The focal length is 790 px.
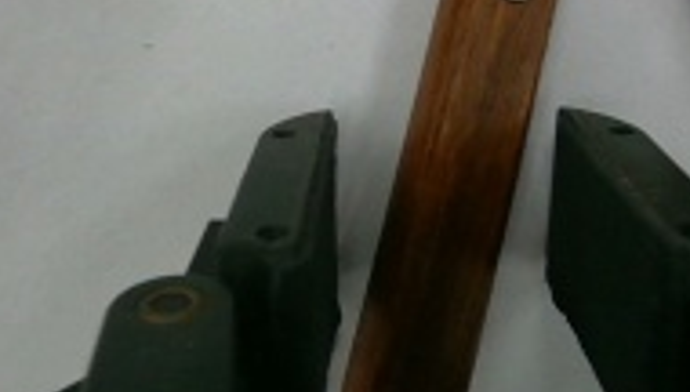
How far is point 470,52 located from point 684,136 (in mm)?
35

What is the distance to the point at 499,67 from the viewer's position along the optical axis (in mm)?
100

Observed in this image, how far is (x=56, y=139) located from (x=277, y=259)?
5.7 centimetres

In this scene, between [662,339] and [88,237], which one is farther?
[88,237]

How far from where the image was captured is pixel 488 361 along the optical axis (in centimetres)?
11.5

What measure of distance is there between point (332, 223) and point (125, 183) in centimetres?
3.2

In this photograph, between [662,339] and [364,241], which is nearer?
[662,339]

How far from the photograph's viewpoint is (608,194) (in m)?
0.079

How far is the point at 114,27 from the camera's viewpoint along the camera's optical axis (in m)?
0.110

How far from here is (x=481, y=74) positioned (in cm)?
10.0

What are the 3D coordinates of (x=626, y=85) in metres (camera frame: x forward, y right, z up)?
(0.109, 0.040, 0.016)

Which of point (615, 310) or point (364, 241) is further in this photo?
point (364, 241)

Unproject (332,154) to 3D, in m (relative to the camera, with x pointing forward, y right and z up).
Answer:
(0.102, -0.002, 0.006)

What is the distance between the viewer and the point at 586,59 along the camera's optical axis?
10.9 cm

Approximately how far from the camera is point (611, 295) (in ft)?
0.261

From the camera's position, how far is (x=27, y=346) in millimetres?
117

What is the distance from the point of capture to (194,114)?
0.112 meters

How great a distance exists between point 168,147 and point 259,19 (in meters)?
0.022

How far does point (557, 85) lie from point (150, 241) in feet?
0.202

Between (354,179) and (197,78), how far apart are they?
0.026 m

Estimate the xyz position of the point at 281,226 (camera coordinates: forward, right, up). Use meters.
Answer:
(0.073, -0.006, -0.003)
